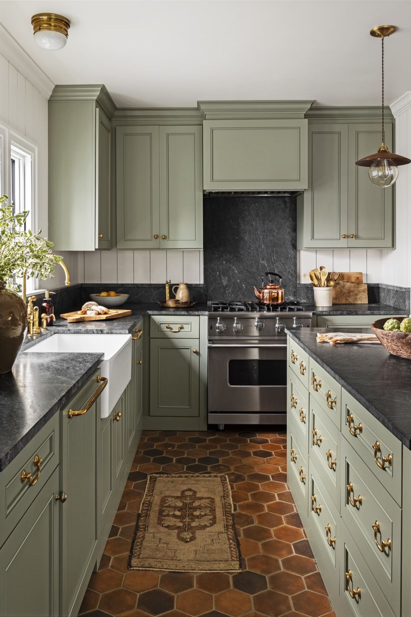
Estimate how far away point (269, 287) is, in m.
4.12
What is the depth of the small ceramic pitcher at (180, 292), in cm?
428.9
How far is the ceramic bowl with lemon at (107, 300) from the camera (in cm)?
424.2
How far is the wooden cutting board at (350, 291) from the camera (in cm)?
449.2
